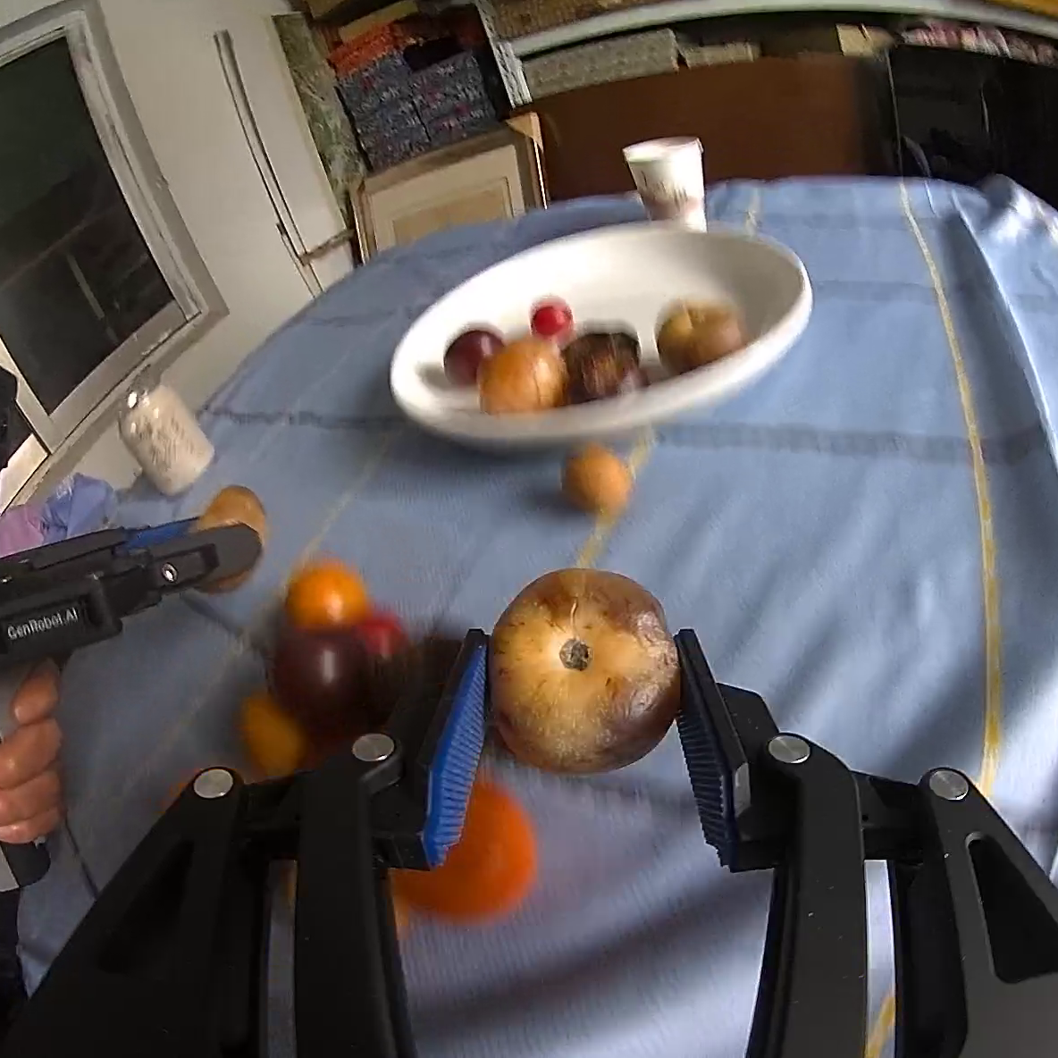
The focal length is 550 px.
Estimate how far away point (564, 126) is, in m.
1.14
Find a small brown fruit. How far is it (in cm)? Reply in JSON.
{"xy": [597, 479], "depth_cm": 22.1}
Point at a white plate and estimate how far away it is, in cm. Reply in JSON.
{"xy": [626, 273], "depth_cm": 38.9}
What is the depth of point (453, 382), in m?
0.33
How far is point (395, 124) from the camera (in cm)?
132.5
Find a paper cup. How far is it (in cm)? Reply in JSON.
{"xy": [667, 168], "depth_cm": 41.9}
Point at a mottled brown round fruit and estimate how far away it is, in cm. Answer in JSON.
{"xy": [582, 648], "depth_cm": 10.8}
